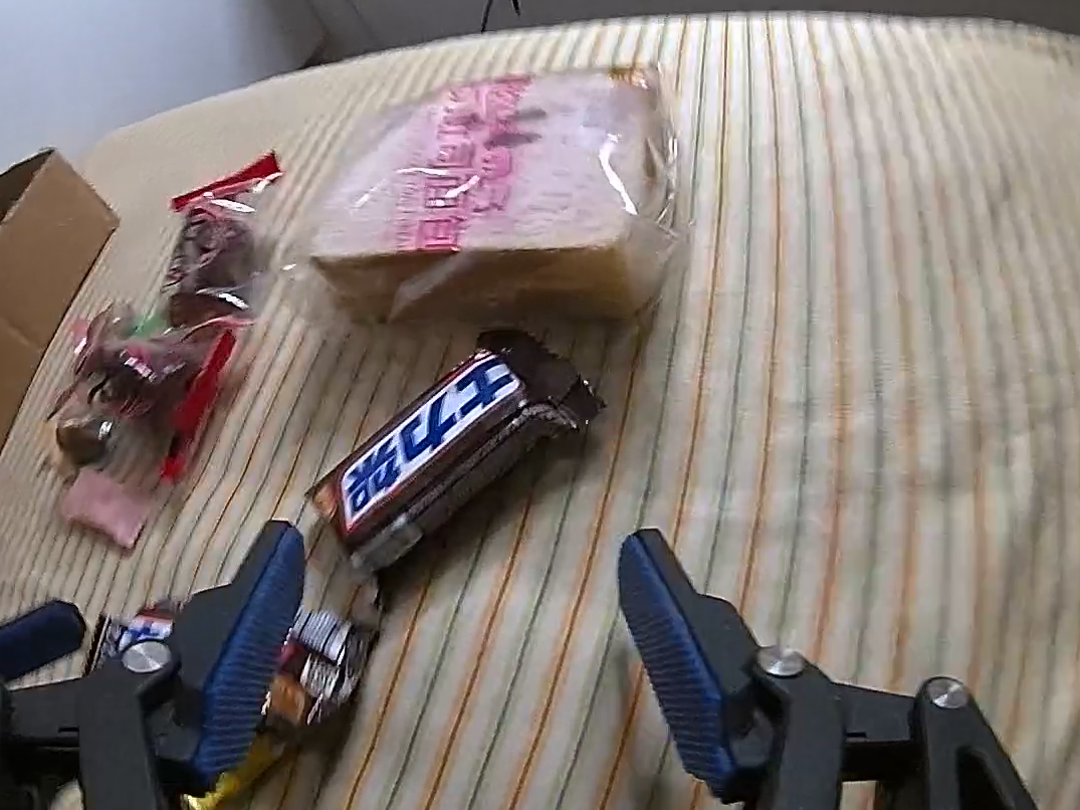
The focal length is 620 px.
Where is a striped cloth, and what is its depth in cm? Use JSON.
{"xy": [926, 404], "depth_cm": 11.5}
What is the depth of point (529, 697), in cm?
11.9
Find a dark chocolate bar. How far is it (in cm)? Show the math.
Pixel: (512, 395)
Opposite edges: (330, 524), (562, 359)
Size in pixels = √((562 - 330)² + (524 - 359)²) = 285 px
Actual size ≈ 6.8 cm
Distance from the camera = focal length × actual size / size in pixels = 620 × 6.8 / 285 = 14.8 cm
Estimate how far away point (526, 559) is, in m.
0.137
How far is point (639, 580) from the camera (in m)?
0.099
